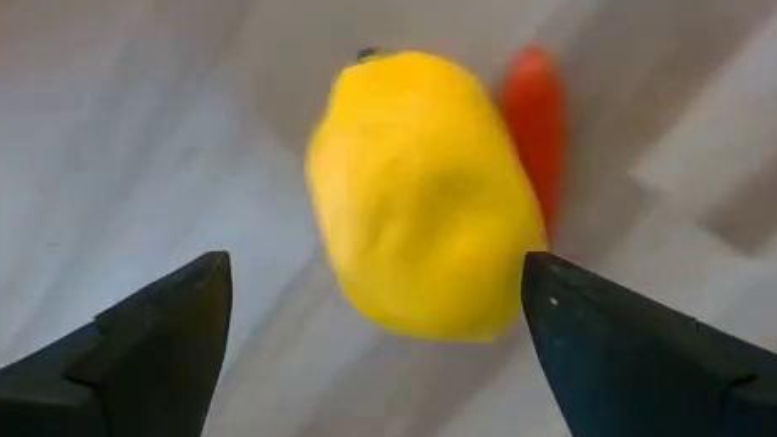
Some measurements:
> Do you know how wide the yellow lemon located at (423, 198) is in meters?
0.043
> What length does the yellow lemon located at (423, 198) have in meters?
0.063
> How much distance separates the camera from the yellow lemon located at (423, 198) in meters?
0.106
